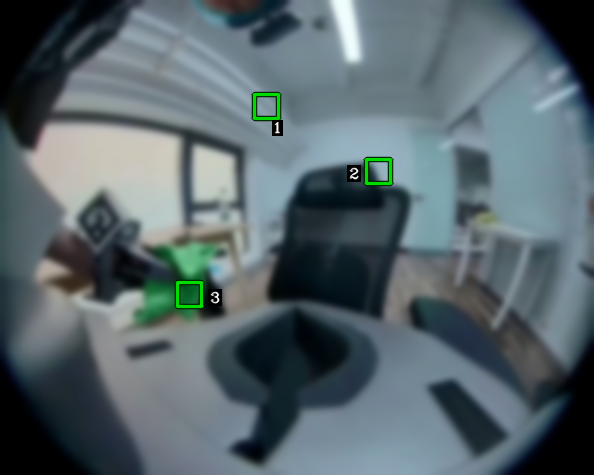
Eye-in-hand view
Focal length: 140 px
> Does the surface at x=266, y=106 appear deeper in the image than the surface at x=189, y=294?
yes
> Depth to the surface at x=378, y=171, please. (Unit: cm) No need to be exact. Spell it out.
two hundred thirty-three centimetres
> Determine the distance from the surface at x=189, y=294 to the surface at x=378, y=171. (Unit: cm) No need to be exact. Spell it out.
three hundred centimetres
